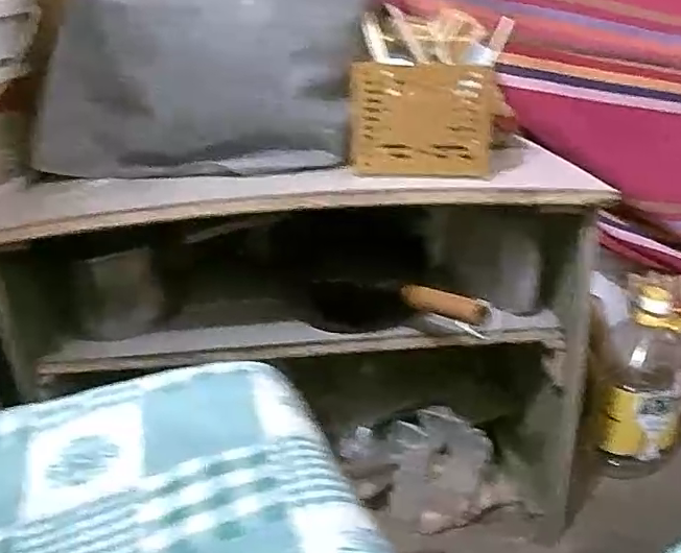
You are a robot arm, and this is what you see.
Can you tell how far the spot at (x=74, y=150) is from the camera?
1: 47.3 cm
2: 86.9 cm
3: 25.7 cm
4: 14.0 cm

2: 86.9 cm

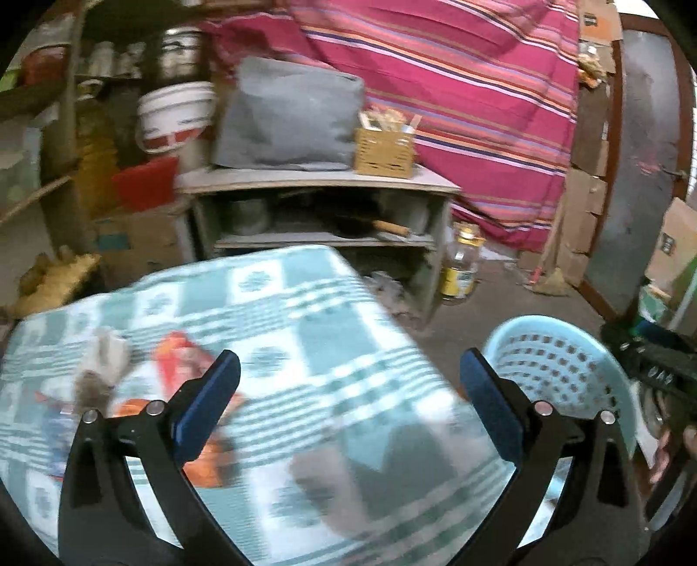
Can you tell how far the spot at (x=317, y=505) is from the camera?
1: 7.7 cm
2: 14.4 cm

2: 14.4 cm

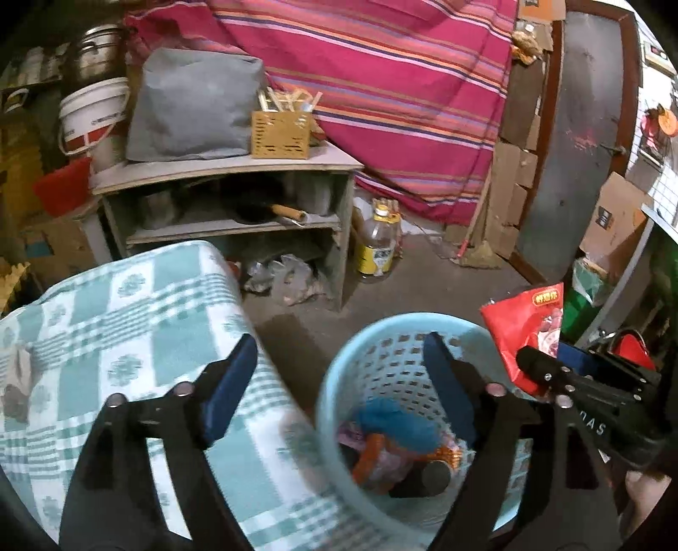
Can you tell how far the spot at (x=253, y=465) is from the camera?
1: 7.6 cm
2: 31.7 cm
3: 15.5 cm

3: 15.5 cm

